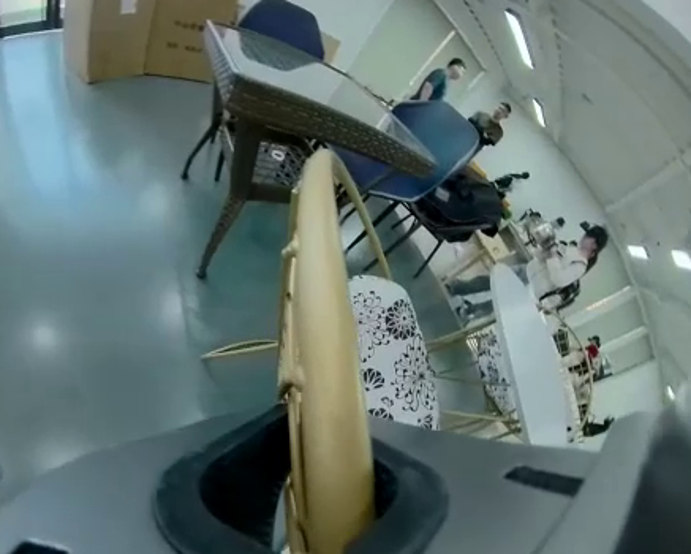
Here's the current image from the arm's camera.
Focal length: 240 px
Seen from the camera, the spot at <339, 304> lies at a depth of 8 cm.
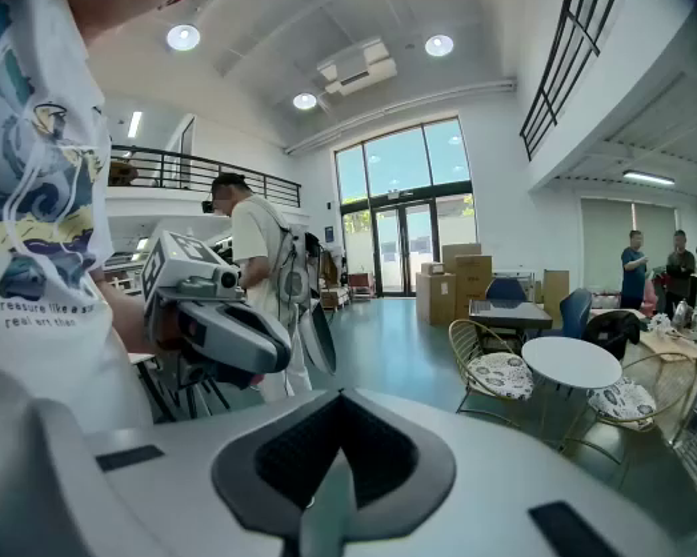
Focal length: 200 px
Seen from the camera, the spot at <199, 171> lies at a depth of 280 cm.
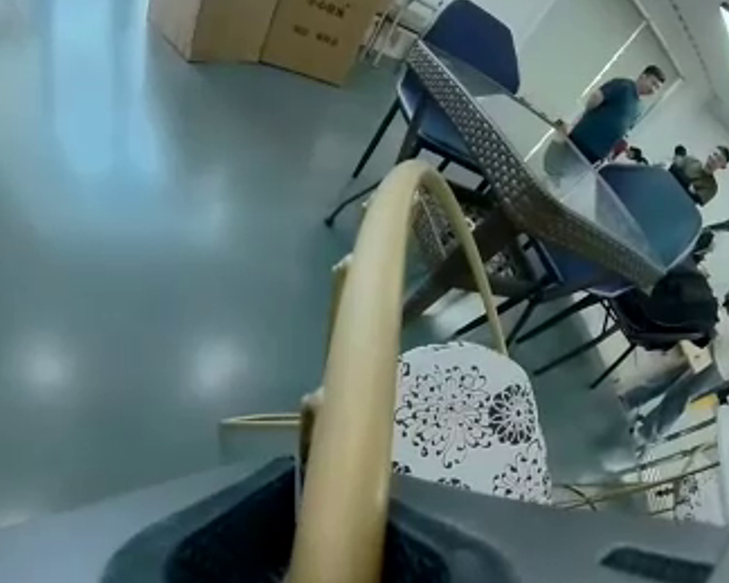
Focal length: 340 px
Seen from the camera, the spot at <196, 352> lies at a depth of 74 cm.
